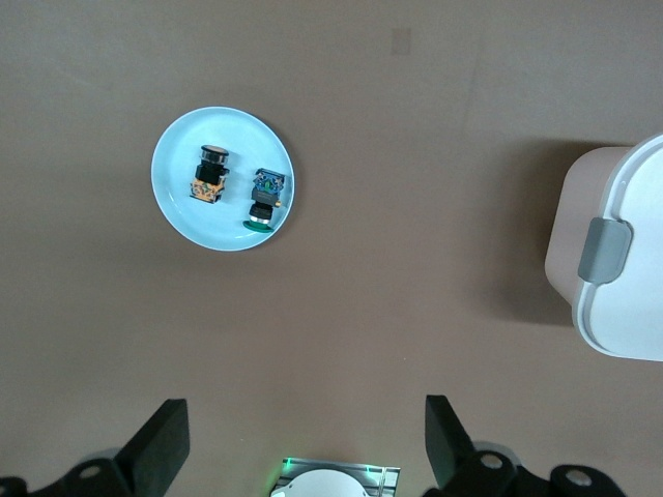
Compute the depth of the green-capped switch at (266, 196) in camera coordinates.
0.503 m
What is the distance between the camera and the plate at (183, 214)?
0.543 m
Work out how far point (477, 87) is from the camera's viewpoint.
0.485 m
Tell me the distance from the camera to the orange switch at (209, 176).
0.498 m
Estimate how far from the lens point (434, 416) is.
0.133 m
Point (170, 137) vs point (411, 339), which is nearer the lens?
point (170, 137)
